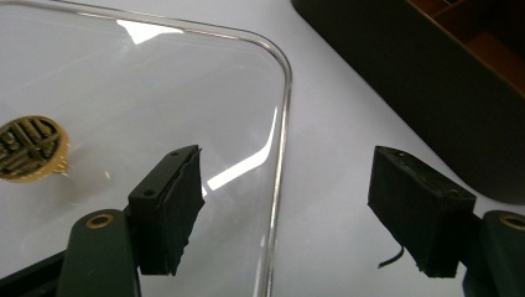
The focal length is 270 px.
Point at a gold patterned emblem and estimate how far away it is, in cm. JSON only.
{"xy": [27, 149], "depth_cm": 12.6}
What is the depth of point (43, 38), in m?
0.191
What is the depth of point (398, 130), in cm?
18.4
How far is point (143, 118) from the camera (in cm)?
17.2
